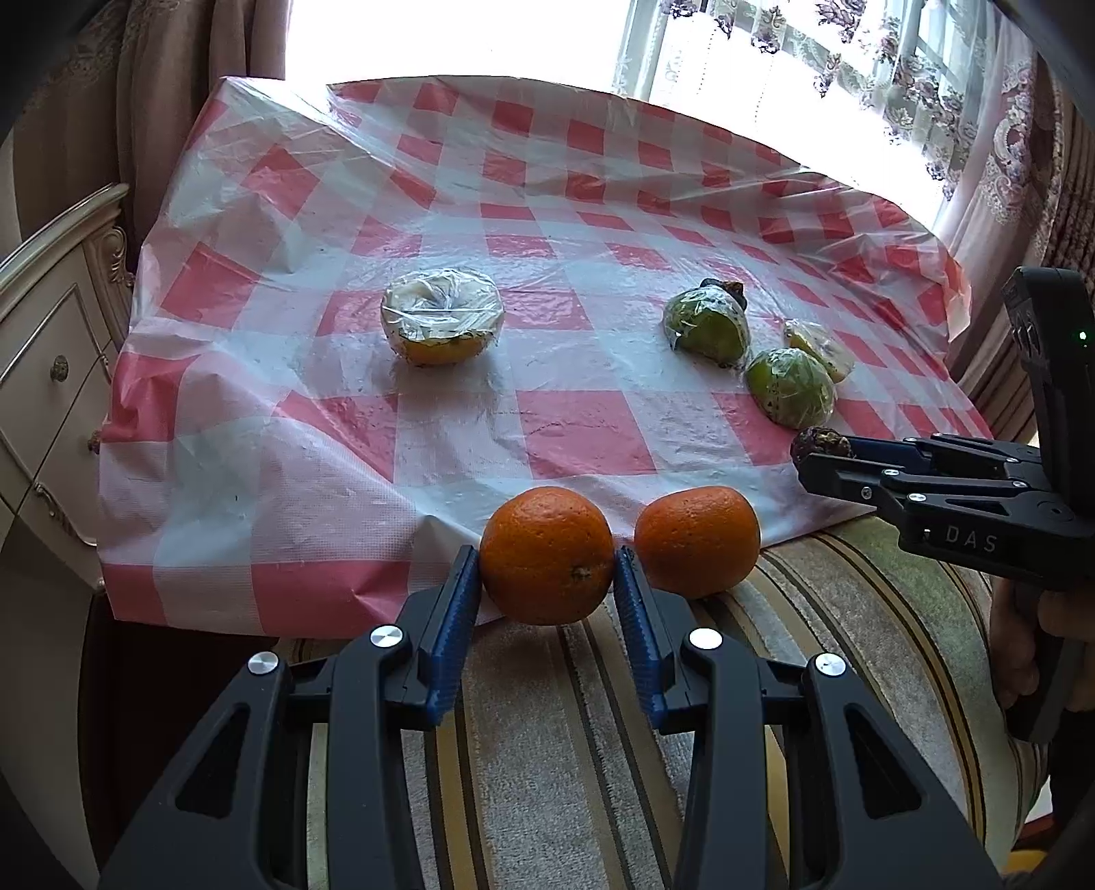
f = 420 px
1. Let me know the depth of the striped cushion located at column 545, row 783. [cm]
9.0 centimetres
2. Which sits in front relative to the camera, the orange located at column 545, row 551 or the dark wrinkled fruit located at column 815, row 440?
The orange
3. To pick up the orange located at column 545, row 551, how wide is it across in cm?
3.7 centimetres
